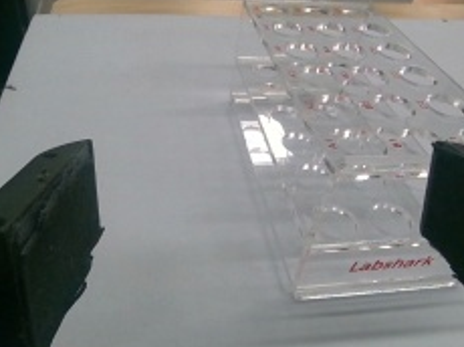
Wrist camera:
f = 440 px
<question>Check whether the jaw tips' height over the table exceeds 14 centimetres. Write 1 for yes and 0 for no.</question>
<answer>0</answer>
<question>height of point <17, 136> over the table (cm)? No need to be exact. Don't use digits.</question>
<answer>zero centimetres</answer>
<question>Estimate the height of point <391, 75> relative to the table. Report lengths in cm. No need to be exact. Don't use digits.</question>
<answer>seven centimetres</answer>
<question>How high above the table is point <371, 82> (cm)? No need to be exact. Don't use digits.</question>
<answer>seven centimetres</answer>
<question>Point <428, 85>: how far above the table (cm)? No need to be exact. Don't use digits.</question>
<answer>seven centimetres</answer>
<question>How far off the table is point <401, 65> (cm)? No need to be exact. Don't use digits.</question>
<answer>seven centimetres</answer>
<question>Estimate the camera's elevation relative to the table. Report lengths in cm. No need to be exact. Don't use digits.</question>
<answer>sixteen centimetres</answer>
